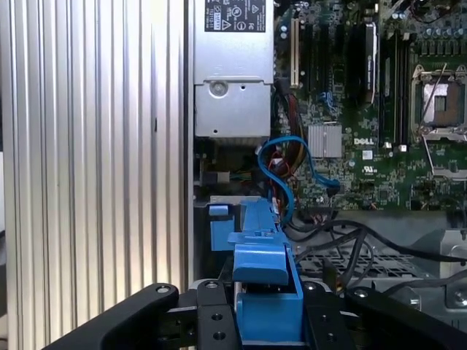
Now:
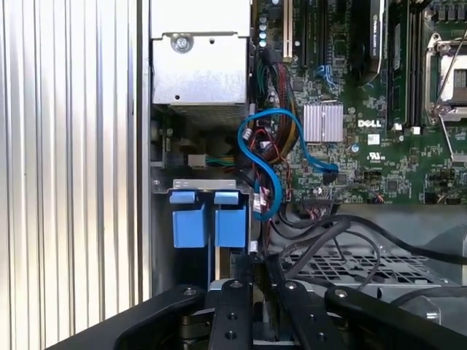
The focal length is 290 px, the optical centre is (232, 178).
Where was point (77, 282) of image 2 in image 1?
[106, 281]
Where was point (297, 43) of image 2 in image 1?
[302, 72]
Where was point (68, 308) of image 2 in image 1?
[98, 305]
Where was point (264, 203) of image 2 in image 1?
[277, 212]
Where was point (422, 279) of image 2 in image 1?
[407, 274]
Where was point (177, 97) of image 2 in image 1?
[215, 131]
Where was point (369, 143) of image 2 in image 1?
[364, 158]
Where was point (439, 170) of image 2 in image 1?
[423, 181]
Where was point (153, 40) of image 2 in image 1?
[196, 85]
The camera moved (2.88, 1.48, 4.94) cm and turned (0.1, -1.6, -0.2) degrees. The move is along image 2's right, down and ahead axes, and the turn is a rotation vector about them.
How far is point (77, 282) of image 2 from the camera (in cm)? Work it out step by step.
Match in image 1: (106, 281)
Lens distortion: small
With the camera's turn undone = (106, 281) rotated by (-0.1, 1.6, 0.2) degrees = (115, 280)
Parallax in x = 115 - 77 = 38 px
Pixels from centre = 115 - 232 = -117 px
Depth = (focal length · move right - pixels from centre · move ahead) / parallax = (290 · 2.88 - (-117) · 4.94) / 38 = (835.2 - (-577.98)) / 38 = 1413.18 / 38 = 37.2 cm
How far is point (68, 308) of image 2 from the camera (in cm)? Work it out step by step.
Match in image 1: (98, 305)
Lens distortion: small
With the camera's turn undone = (98, 305) rotated by (-0.1, 1.6, 0.2) degrees = (107, 304)
Parallax in x = 107 - 68 = 39 px
Pixels from centre = 107 - 232 = -125 px
Depth = (focal length · move right - pixels from centre · move ahead) / parallax = (290 · 2.88 - (-125) · 4.94) / 39 = (835.2 - (-617.5)) / 39 = 1452.7 / 39 = 37.2 cm
